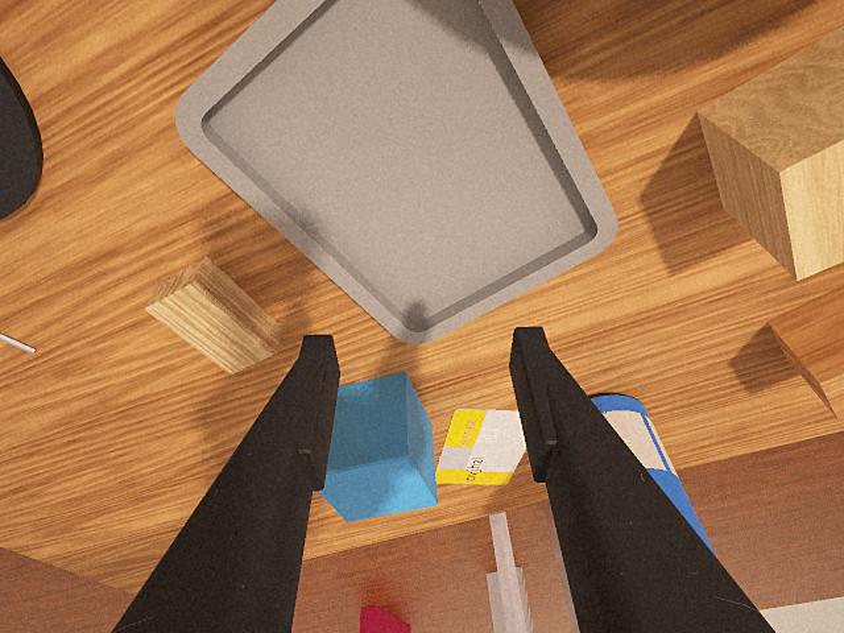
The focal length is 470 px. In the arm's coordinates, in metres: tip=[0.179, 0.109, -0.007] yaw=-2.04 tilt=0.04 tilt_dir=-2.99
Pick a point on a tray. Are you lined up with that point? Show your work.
Tray: pixel (404, 153)
Going straight down, the gripper lands at: (413, 195)
Offset right in the image ≈ -0.003 m
Offset up in the image ≈ 0.017 m
Image right, in the arm's axes = (cos(yaw), sin(yaw)) = (cos(-2.04), sin(-2.04)) = (-0.452, -0.892)
Image up, in the arm's axes = (-sin(yaw), cos(yaw)) = (0.892, -0.452)
Move = offset right × image right + offset up × image up = -0.003 × (-0.452, -0.892) + 0.017 × (0.892, -0.452) = (0.017, -0.005) m
Goal = tip + move = (0.179, 0.109) + (0.017, -0.005) = (0.196, 0.104) m
Distance to move = √(0.017² + (-0.005)²) = 0.018 m
Lined up (within 0.02 m)? 0.018 < 0.02, so yes
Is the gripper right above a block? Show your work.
Block: pixel (215, 317)
Going straight down, the gripper lands at: (413, 195)
Offset right in the image ≈ -0.083 m
Offset up in the image ≈ -0.042 m
Image right, in the arm's axes = (cos(yaw), sin(yaw)) = (cos(-2.04), sin(-2.04)) = (-0.452, -0.892)
Image up, in the arm's axes = (-sin(yaw), cos(yaw)) = (0.892, -0.452)
Move = offset right × image right + offset up × image up = -0.083 × (-0.452, -0.892) + (-0.042) × (0.892, -0.452) = (0.000, 0.093) m
Goal = tip + move = (0.179, 0.109) + (0.000, 0.093) = (0.179, 0.202) m
Distance to move = √(0.000² + 0.093²) = 0.093 m
Lined up (within 0.02 m)? 0.093 ≥ 0.02, so no
